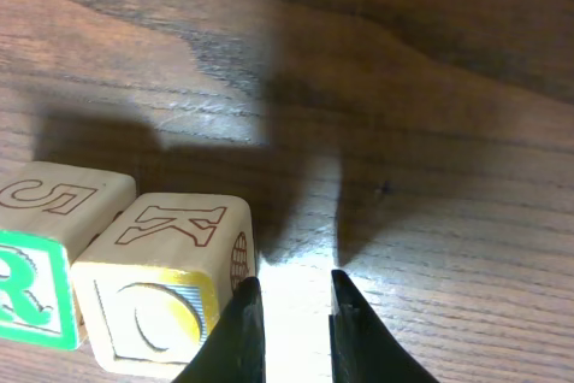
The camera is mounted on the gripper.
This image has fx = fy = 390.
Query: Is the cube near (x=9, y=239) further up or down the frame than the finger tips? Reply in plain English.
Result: The cube near (x=9, y=239) is further up in the frame.
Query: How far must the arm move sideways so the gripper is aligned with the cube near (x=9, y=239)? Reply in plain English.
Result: Taken left-right from the claw, the cube near (x=9, y=239) is located 5.4 centimeters left.
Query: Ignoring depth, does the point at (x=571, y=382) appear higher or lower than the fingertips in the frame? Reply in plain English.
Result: The point at (x=571, y=382) is lower in the frame.
